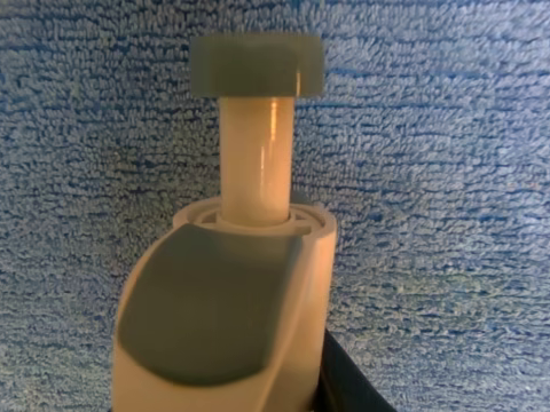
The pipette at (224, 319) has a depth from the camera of 0.06 meters.
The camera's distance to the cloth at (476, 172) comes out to 0.10 meters.
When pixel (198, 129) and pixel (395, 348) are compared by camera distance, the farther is pixel (395, 348).
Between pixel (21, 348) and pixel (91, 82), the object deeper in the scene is pixel (21, 348).
